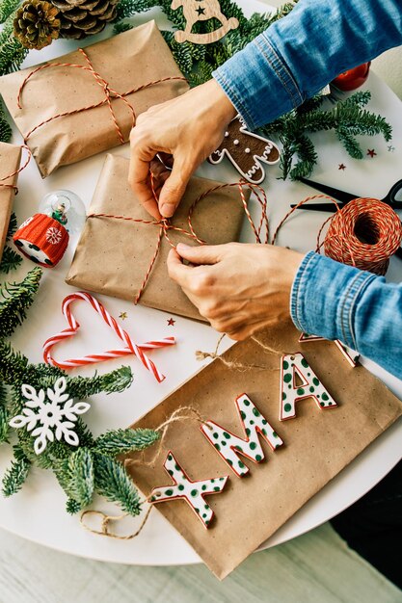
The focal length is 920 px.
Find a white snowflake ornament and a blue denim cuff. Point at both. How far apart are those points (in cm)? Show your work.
White snowflake ornament: pixel (49, 415), depth ≈ 108.6 cm
Blue denim cuff: pixel (328, 298), depth ≈ 101.9 cm
Gap in the image plane ≈ 35.0 cm
Depth gap = 108.6 - 101.9 = 6.7 cm
Distance = √(gap in the image plane² + depth gap²) = √(35.0² + 6.7²) = 35.6 cm
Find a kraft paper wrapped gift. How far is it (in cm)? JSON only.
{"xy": [137, 242], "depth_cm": 114.7}
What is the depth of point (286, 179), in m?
1.194
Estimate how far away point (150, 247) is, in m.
1.146
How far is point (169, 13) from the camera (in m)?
1.231
